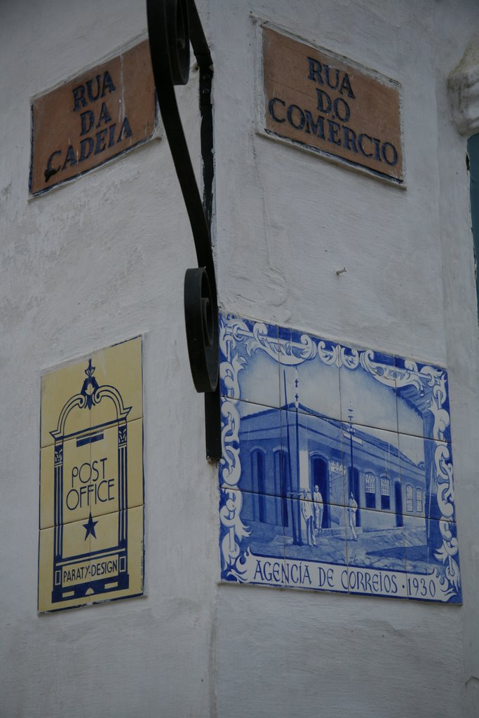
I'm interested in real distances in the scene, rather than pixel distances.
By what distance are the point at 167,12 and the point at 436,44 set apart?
2341mm

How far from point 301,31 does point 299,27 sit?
2cm

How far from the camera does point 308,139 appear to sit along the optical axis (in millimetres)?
4801

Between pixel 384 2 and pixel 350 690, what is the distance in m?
3.02

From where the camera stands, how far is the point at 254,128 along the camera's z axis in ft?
15.3

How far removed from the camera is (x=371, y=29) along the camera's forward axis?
17.1 feet

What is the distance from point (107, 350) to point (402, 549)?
1.40 meters

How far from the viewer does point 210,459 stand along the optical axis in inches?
163

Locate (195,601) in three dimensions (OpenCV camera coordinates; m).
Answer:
(-0.15, 0.84, 4.06)

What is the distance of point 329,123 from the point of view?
4895 millimetres

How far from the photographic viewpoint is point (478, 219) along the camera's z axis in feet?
17.8

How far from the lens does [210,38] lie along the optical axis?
15.2 feet

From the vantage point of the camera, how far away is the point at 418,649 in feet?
14.9

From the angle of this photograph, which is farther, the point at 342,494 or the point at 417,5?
the point at 417,5

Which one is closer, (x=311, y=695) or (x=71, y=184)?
(x=311, y=695)

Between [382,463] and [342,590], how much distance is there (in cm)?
57

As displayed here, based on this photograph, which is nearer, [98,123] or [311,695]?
[311,695]

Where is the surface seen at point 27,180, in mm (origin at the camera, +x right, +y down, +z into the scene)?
(-954, -804, 5289)

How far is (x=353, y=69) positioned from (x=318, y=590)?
2.26 m

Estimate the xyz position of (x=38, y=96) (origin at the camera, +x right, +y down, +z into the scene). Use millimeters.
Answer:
(-910, -1192, 5328)

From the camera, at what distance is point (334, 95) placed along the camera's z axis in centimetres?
495
